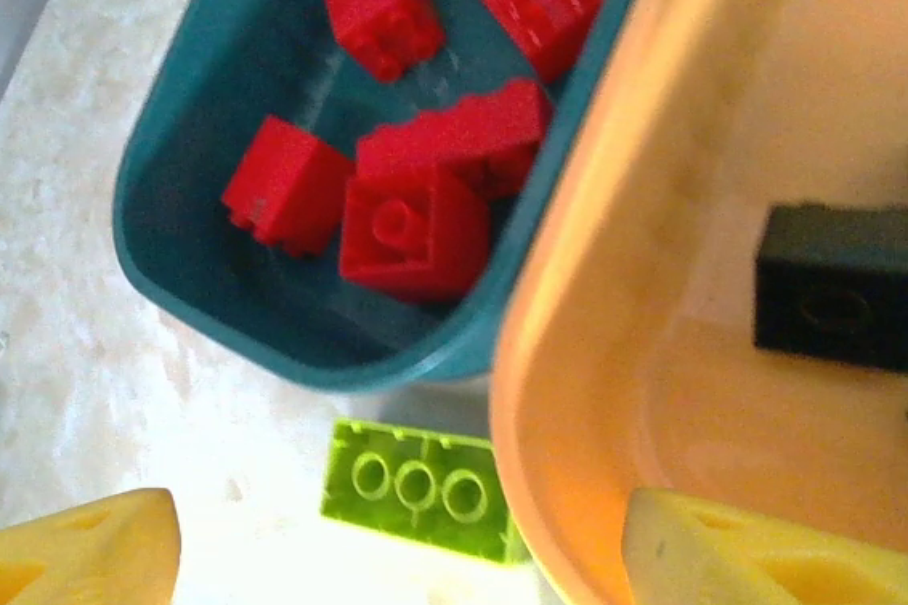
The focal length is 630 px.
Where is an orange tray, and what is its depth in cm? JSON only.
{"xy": [655, 373], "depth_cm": 17.2}
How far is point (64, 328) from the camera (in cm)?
34.0
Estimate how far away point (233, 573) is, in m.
0.237
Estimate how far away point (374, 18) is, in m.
0.227
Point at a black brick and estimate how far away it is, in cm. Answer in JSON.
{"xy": [831, 284], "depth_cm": 13.2}
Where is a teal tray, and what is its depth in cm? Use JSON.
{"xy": [302, 316], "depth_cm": 23.5}
